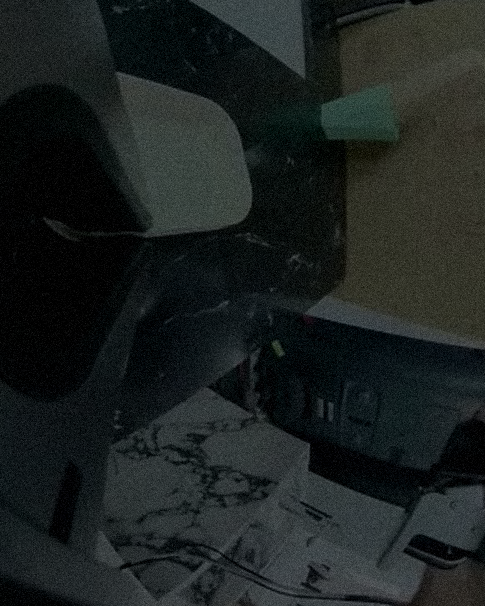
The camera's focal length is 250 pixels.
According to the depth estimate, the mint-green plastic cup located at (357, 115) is 220 mm from the camera.
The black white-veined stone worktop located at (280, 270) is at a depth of 263 mm.
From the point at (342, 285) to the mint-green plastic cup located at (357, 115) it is 289 mm.
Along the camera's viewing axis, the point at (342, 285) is 434 mm out.
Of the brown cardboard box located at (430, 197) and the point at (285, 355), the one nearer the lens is the brown cardboard box located at (430, 197).
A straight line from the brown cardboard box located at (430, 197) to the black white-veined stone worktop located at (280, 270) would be 234 mm long.
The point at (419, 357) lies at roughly 722 mm from the camera.
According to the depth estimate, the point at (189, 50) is 118 mm from the camera.
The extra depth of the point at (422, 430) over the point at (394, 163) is 424 mm.
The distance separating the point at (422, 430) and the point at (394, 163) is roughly 844 mm.
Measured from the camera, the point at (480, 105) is 158 mm away.
